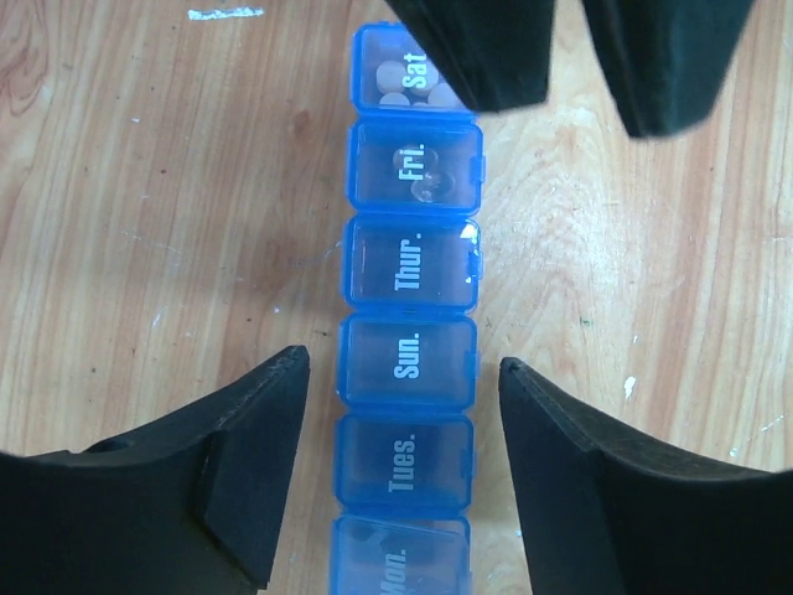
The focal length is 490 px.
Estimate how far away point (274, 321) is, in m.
0.160
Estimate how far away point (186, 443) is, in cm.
7.4
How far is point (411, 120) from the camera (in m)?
0.140
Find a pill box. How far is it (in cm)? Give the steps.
Position in the image: (400, 362)
Edge pixels: (339, 361), (476, 364)
Size in pixels = sqrt((476 - 339)^2 + (364 - 361)^2) = 137 px
Real size: about 3.9 cm
Depth = focal length * real size / size in pixels = 490 * 3.9 / 137 = 13.9 cm
